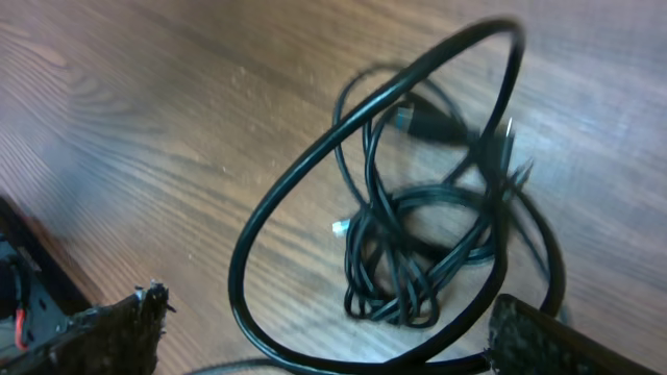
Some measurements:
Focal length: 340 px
[INFO] depth to pixel (603, 298): 0.169 metres
[INFO] greater camera distance (pixel (297, 334), pixel (101, 20)): pixel (101, 20)
[INFO] pixel (385, 61) compared to pixel (603, 326), nearer: pixel (603, 326)
[INFO] distant one of pixel (287, 155), pixel (477, 131): pixel (287, 155)
[INFO] 3D distance between pixel (101, 20) and pixel (385, 61): 0.325 metres
